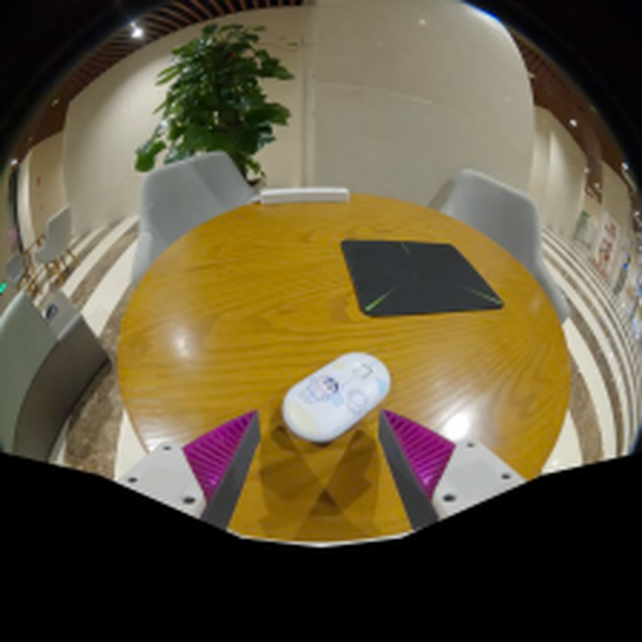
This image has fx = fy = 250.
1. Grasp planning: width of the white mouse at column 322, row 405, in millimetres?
53 mm
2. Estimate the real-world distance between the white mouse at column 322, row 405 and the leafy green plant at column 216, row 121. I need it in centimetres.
180.8 cm
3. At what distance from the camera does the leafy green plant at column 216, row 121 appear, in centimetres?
113.6 cm
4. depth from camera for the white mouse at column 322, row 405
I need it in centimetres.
19.8 cm
